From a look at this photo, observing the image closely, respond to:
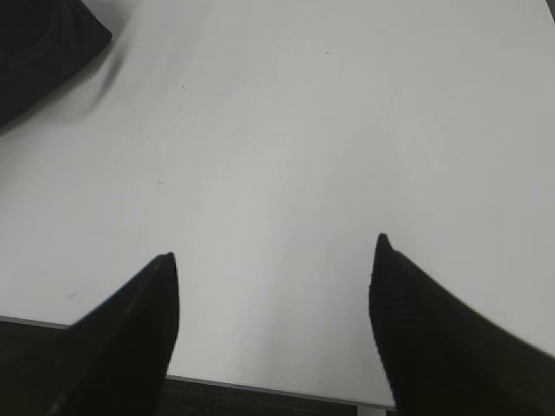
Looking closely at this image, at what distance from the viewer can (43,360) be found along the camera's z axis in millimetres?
70

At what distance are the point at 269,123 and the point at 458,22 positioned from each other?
1.012 ft

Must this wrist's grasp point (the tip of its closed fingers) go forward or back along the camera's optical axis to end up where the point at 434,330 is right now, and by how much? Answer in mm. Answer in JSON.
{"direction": "back", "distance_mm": 39}

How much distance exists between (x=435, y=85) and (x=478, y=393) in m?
0.49

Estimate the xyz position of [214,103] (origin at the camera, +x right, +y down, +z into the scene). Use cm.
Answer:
(-7.4, -10.1, 48.6)

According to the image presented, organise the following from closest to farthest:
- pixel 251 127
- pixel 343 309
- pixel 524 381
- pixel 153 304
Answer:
pixel 524 381, pixel 153 304, pixel 343 309, pixel 251 127

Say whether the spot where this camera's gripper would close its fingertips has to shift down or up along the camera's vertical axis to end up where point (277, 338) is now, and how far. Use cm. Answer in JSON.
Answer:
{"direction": "down", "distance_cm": 9.0}

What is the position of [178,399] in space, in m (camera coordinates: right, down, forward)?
(-0.076, 0.155, 0.321)

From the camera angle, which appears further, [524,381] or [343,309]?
[343,309]

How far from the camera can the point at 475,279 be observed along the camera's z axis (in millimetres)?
361

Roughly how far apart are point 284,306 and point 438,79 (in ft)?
1.09

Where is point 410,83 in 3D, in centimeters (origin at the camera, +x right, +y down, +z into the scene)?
(15.4, -12.8, 50.3)

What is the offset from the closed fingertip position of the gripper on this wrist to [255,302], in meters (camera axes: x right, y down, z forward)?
(-0.019, 0.066, 0.231)

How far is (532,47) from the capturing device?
0.54 metres

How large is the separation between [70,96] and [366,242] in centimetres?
37.1

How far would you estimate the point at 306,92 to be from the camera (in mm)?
497

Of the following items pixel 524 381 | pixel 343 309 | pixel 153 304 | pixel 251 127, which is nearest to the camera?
pixel 524 381

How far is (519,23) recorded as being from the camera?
0.57 metres

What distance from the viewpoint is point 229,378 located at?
0.32 m

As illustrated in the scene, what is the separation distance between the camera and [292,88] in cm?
50.0

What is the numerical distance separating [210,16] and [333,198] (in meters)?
0.33

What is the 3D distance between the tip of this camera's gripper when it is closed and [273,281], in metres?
0.25

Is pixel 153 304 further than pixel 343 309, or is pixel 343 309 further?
pixel 343 309

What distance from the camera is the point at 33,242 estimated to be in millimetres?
386

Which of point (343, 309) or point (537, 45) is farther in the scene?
point (537, 45)

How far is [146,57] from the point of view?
1.743 feet

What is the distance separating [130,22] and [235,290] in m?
0.41
